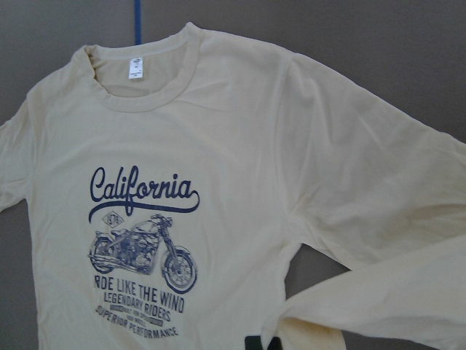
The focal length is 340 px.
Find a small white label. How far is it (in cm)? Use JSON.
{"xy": [136, 62], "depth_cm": 42.0}
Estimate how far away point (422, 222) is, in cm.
28.3
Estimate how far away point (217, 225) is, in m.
0.366
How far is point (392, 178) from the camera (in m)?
0.292
